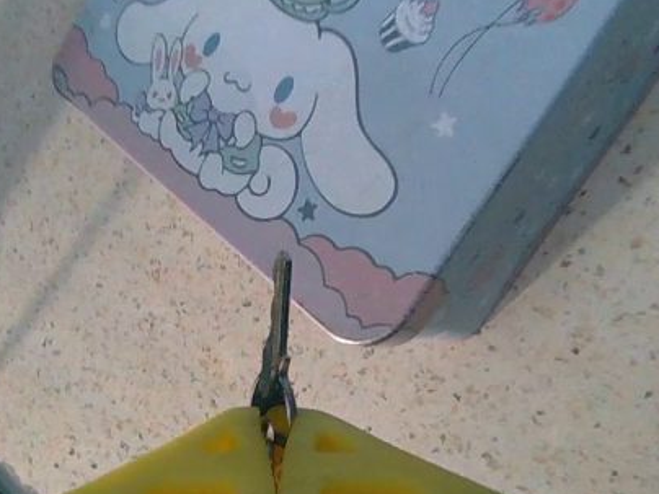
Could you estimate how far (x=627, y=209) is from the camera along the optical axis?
0.204m

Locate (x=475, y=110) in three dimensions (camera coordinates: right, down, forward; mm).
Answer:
(34, -32, 153)

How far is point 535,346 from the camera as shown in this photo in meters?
0.212

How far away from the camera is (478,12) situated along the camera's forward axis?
0.509 feet

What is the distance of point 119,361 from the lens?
0.297 meters

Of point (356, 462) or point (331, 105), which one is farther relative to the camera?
point (331, 105)

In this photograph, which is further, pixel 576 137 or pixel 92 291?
pixel 92 291

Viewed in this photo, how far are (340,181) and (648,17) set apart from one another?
0.280ft

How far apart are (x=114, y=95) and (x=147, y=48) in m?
0.020

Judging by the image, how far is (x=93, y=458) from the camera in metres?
0.296

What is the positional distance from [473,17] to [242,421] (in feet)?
0.377

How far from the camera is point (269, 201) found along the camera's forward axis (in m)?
0.177

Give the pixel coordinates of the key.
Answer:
[276,308]

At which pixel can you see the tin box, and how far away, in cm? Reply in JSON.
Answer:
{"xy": [398, 56], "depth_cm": 16.4}

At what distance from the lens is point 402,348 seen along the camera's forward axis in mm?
233

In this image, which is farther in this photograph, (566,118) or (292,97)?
(292,97)

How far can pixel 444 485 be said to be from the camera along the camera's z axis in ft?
0.237

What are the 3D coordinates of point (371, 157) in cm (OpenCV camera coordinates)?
(1.0, -2.3, 16.4)

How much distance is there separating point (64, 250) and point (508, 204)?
9.77 inches
